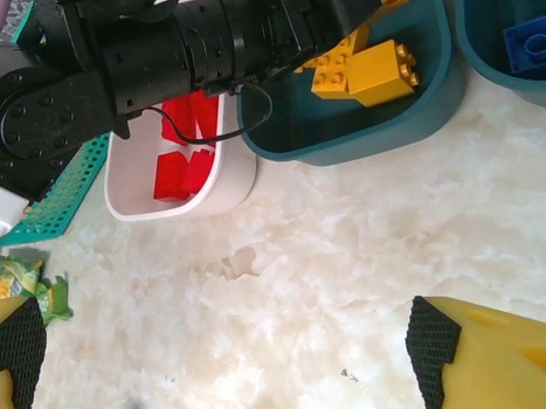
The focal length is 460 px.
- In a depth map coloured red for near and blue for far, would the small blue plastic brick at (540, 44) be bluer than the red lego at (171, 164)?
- no
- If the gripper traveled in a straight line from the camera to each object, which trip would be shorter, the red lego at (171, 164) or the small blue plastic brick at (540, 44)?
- the small blue plastic brick
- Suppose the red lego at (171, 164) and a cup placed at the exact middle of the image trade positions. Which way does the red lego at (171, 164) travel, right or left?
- right
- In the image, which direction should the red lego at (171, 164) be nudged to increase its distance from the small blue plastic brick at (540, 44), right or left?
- left
